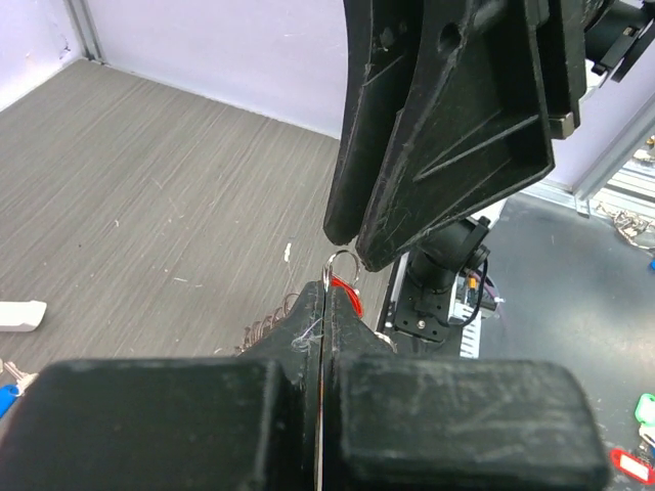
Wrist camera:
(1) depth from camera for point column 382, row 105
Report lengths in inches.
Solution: 6.2 inches
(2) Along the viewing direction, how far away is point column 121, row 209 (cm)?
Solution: 58.2 centimeters
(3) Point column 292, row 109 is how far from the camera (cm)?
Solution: 77.9 centimeters
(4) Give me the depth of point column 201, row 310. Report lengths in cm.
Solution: 50.6 centimeters
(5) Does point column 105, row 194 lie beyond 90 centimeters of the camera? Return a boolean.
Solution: false
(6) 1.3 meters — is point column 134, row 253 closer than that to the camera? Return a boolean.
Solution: true
